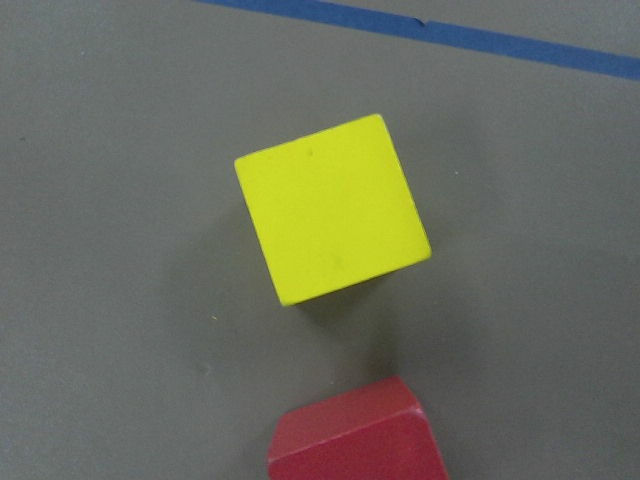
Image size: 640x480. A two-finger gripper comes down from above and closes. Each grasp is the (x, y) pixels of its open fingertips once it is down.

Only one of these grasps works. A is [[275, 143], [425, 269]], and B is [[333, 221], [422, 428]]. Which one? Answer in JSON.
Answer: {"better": "A", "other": "finger_hits_object"}

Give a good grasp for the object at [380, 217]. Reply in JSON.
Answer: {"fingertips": [[239, 251], [422, 190]]}

